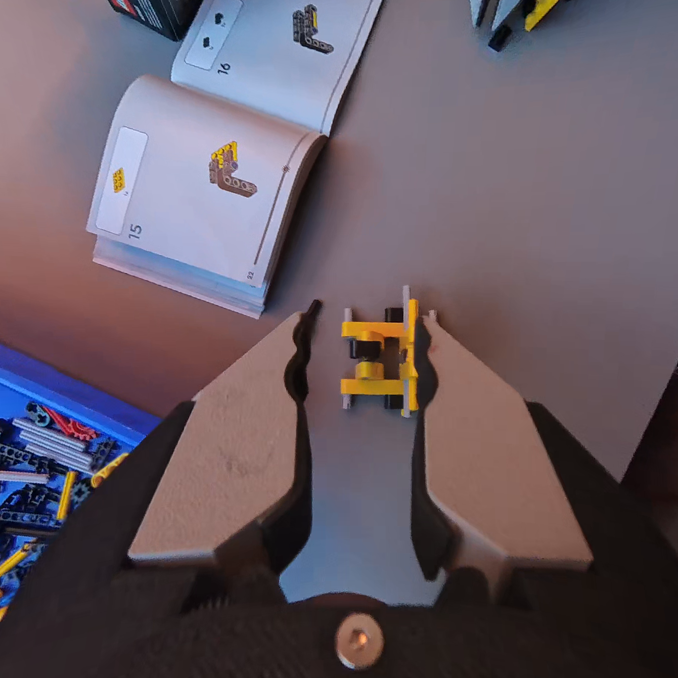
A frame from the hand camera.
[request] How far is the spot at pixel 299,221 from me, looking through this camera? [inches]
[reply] 9.6 in
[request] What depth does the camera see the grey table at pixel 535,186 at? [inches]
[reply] 9.7 in
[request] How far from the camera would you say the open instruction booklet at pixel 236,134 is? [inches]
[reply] 8.7 in
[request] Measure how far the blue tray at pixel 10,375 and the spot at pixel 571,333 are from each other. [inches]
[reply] 10.1 in
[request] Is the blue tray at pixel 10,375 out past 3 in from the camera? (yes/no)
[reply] yes
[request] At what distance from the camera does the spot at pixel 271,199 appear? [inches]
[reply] 8.5 in
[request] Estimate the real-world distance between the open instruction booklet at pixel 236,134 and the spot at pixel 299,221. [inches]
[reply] 2.1 in
